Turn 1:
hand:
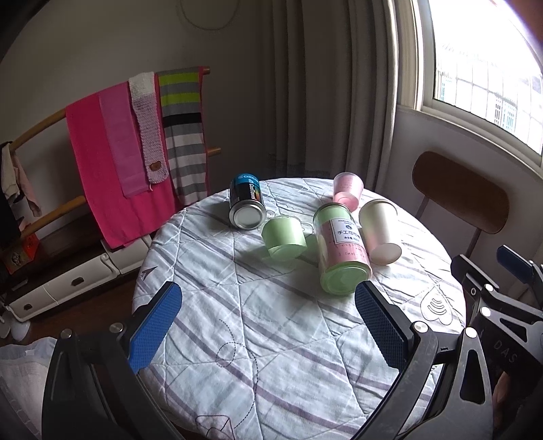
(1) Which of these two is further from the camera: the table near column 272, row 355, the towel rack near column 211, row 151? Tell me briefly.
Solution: The towel rack is further.
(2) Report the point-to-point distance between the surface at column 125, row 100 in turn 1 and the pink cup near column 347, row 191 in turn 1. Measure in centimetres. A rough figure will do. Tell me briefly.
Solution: Close to 98 cm.
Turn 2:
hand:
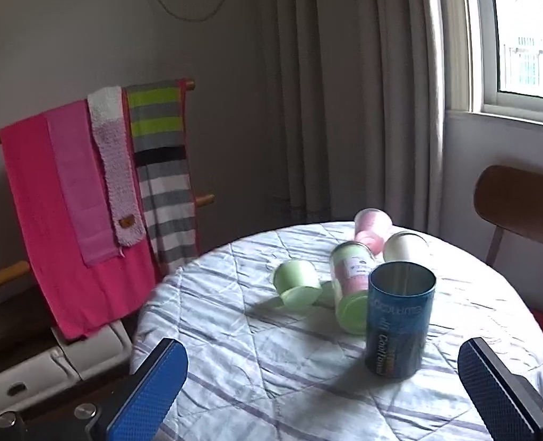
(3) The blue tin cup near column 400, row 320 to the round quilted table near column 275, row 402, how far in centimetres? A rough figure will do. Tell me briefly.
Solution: Just about 15 cm.
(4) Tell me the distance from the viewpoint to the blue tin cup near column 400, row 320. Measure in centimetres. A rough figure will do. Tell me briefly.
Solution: The depth is 26 cm.
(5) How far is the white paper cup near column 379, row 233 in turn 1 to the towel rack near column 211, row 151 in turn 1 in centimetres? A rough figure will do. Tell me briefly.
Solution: It comes to 97 cm.
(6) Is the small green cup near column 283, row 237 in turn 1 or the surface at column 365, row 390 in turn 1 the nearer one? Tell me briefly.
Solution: It's the surface at column 365, row 390 in turn 1.
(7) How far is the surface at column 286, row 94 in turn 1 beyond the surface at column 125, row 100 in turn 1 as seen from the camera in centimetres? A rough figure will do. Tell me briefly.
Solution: About 37 cm further away.
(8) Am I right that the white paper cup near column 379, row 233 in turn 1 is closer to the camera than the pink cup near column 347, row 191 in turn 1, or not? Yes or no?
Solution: Yes.
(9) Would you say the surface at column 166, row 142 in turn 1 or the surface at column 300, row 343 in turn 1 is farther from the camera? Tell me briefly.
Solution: The surface at column 166, row 142 in turn 1, it's more distant.
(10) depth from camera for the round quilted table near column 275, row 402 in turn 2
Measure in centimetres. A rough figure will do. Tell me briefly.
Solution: Looks like 29 cm.
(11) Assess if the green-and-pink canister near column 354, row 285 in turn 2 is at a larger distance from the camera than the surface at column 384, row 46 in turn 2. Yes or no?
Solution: No.
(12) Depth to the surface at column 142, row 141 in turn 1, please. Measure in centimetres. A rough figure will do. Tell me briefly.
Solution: 80 cm.
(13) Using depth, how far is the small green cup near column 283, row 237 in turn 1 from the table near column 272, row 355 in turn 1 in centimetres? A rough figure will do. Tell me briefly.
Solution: About 15 cm.
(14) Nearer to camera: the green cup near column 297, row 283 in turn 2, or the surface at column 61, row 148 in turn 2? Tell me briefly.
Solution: The green cup near column 297, row 283 in turn 2, by the look of it.
